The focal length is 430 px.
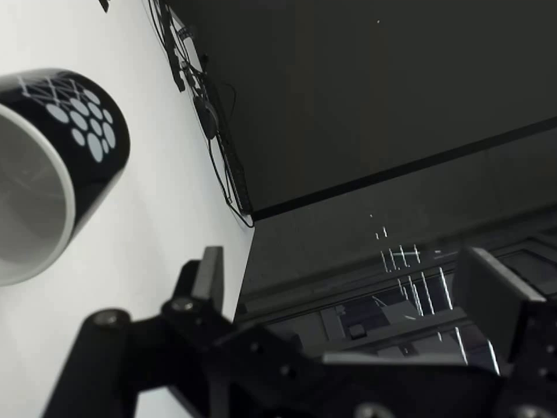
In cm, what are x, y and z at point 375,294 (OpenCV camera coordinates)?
(80.0, 70.8, 356.3)

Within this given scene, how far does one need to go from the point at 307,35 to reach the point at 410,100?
0.379 m

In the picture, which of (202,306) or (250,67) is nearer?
(202,306)

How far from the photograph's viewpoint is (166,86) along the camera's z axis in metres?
0.761

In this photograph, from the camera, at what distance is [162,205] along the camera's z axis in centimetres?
51.9

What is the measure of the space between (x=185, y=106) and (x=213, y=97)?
0.383 metres

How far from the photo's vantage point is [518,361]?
0.302 ft

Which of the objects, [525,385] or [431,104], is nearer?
[525,385]

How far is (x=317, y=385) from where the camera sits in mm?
81

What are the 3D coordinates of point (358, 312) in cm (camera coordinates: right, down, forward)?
(63.9, 82.8, 343.6)

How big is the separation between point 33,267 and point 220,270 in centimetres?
8.9

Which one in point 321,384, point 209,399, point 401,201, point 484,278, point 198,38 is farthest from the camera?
point 401,201

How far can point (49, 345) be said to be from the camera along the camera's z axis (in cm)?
23.6

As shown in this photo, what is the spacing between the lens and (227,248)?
0.831 m

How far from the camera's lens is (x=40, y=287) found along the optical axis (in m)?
0.245

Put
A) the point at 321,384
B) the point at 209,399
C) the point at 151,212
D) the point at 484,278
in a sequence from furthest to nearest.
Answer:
the point at 151,212, the point at 484,278, the point at 209,399, the point at 321,384

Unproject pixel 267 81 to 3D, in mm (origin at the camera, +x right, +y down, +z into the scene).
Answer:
(-33, -385, 1286)

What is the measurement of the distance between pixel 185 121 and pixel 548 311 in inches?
30.48

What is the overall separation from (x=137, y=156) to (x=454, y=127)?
1.181 meters

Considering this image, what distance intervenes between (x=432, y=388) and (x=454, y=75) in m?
1.415

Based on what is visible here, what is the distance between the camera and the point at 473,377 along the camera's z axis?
0.095m

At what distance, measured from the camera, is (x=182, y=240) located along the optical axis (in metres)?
0.555

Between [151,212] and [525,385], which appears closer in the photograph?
[525,385]
